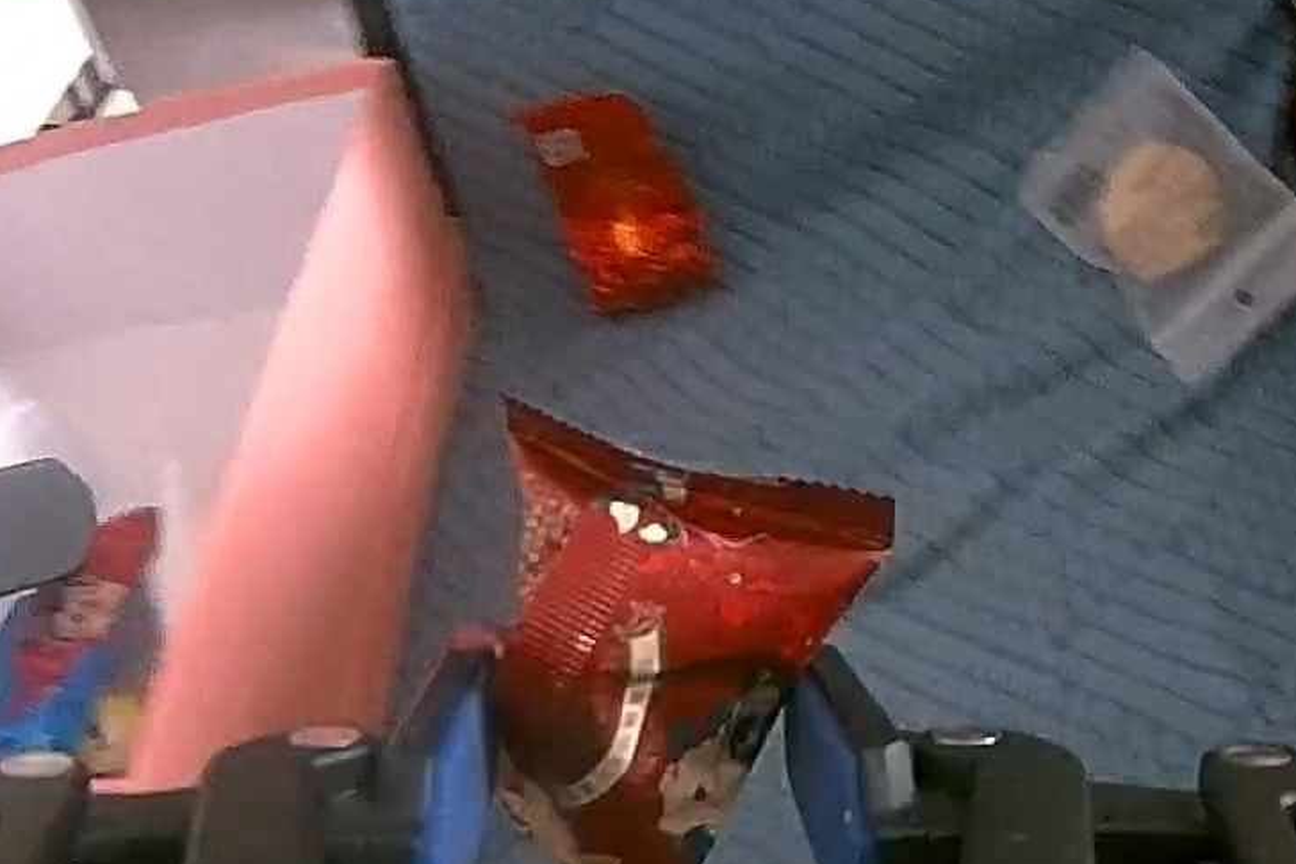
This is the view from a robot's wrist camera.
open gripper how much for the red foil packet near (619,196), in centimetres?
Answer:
5.8 cm
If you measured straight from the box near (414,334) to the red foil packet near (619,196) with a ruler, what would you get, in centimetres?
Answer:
10.0 cm
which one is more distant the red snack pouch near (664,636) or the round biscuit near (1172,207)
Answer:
The round biscuit
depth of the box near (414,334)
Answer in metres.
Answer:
0.503 m
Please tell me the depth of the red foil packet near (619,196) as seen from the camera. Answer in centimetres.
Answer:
52.7 cm
